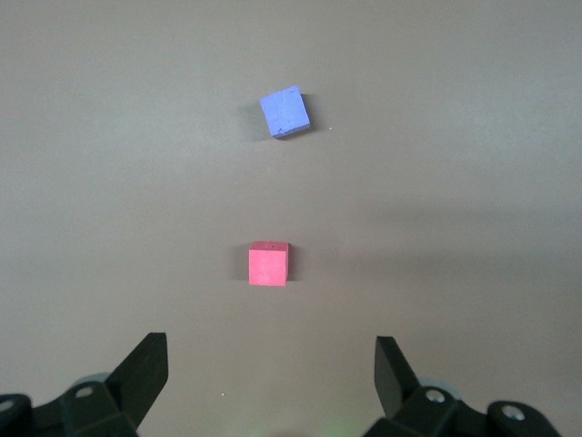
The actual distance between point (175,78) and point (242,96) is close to 11 cm.
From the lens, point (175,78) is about 58 cm away.
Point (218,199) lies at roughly 61 cm from the camera.
